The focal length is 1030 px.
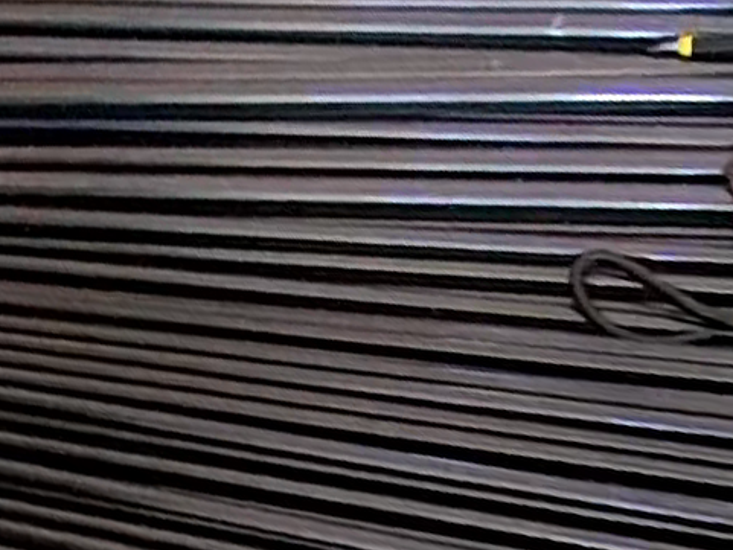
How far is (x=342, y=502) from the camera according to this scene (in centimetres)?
50.5

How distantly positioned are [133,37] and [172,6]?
41 millimetres

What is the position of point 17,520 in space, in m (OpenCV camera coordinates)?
(-0.175, 0.124, 0.536)

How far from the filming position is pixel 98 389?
1.879 ft

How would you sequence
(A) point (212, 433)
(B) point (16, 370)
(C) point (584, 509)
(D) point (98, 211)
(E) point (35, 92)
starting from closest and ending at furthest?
1. (C) point (584, 509)
2. (A) point (212, 433)
3. (B) point (16, 370)
4. (D) point (98, 211)
5. (E) point (35, 92)

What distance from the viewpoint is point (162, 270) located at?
669mm

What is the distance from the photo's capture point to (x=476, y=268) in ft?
2.090

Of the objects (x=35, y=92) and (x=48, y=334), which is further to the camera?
(x=35, y=92)

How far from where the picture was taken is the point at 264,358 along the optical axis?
0.573m

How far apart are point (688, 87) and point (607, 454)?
296 millimetres

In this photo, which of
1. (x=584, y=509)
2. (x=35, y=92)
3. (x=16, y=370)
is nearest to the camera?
(x=584, y=509)

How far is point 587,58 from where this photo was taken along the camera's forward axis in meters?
0.717

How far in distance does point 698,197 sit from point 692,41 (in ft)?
0.398

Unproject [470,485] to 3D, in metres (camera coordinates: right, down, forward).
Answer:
(0.051, 0.103, 0.499)

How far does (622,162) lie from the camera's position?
0.663 metres

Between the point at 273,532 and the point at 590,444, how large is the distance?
0.161 metres

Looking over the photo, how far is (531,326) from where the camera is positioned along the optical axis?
59.8 cm

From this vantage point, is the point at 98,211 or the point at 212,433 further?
the point at 98,211

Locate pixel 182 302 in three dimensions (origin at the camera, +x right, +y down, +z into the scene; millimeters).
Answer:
(-110, 17, 636)

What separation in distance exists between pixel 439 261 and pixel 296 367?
0.426 feet

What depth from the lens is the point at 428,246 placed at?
64.8cm

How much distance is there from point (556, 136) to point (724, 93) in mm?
116

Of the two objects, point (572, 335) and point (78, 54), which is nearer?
point (572, 335)
